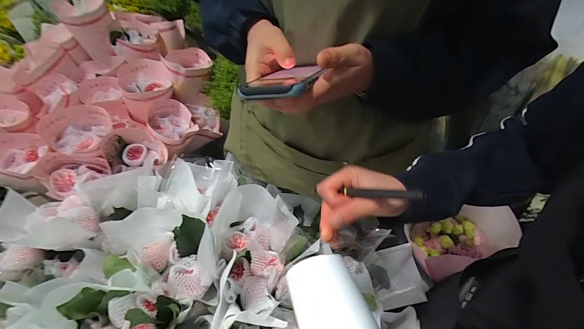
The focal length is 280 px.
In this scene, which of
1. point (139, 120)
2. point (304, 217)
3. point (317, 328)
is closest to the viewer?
point (317, 328)

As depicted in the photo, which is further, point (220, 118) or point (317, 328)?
point (220, 118)

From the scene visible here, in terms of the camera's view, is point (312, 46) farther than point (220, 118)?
No

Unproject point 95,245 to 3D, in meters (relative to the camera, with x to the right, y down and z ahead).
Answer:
(-0.477, 0.196, 0.669)

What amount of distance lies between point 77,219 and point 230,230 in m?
0.358

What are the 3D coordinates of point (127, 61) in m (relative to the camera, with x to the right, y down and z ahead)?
(-0.636, -0.396, 1.063)

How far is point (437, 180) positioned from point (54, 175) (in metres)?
0.932

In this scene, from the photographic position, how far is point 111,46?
1.023 metres

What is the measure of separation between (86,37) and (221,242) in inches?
37.50

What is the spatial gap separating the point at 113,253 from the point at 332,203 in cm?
61.3

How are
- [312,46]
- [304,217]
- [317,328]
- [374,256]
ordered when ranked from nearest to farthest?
[317,328] → [312,46] → [374,256] → [304,217]

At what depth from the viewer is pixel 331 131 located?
452 mm

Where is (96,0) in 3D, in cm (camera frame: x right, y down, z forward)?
(-75.8, -63.5, 106.7)

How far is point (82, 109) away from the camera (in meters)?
0.836

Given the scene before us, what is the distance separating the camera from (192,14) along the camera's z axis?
148.0cm

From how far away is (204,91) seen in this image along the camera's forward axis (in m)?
1.000

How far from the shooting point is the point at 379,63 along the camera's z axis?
1.231ft

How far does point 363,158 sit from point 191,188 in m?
0.432

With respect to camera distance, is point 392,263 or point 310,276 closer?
point 310,276

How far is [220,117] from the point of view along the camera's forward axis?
98.2cm

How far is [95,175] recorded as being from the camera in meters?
0.776

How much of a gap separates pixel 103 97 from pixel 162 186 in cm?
49.4

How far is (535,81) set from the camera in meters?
0.716
